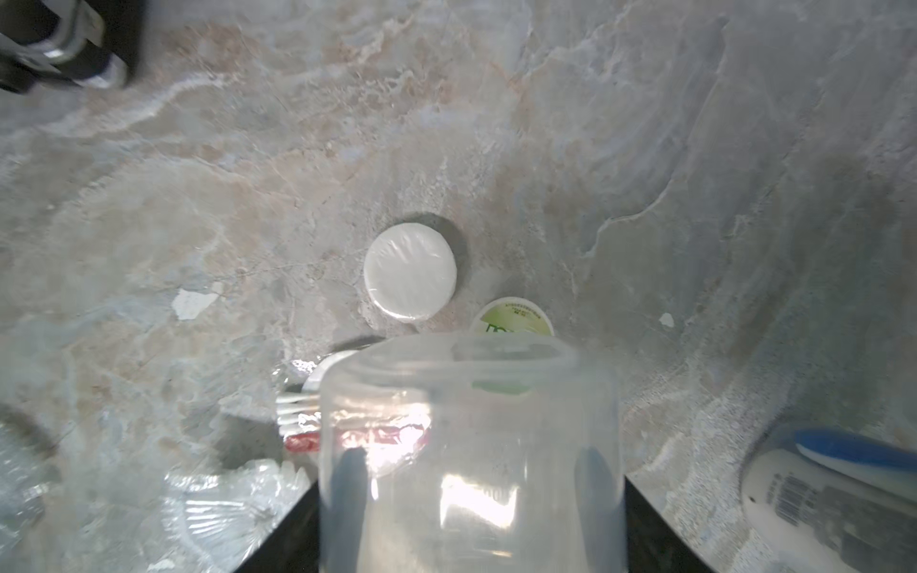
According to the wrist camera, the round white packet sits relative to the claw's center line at 18 mm up.
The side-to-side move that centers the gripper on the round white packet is 31 mm left.
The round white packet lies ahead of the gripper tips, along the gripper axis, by 89 mm.
